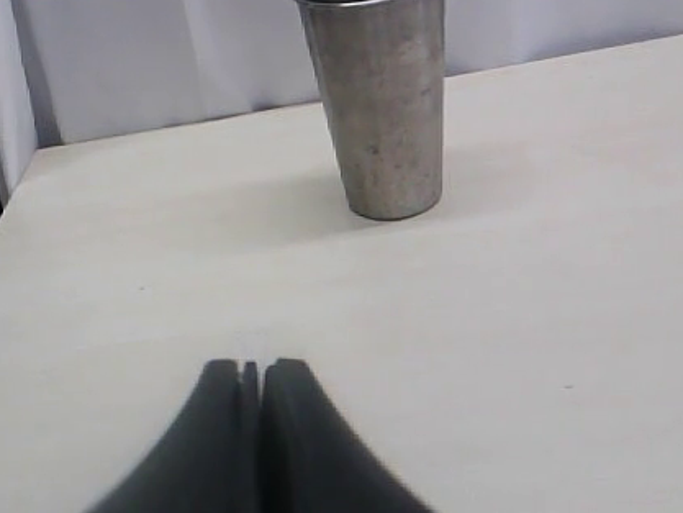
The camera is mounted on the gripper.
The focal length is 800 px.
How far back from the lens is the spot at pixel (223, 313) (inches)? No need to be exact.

18 in.

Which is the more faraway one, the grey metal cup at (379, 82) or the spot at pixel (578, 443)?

The grey metal cup at (379, 82).

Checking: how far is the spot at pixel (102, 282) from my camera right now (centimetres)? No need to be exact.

50 cm.

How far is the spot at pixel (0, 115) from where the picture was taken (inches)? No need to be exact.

25 in.

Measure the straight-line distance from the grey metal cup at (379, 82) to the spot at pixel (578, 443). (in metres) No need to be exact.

0.22 m.

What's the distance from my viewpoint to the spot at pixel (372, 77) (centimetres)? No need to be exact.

45 cm.

